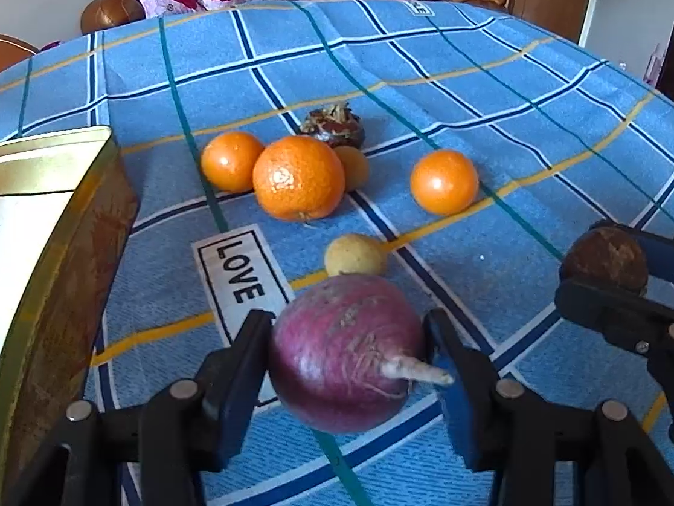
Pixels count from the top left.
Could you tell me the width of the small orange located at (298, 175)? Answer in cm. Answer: I'd put it at 4.5cm.
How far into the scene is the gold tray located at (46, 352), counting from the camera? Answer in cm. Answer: Around 9.7cm.
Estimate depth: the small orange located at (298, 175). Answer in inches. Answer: Close to 6.7in.
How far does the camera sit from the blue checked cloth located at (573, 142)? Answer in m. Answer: Close to 0.285m.
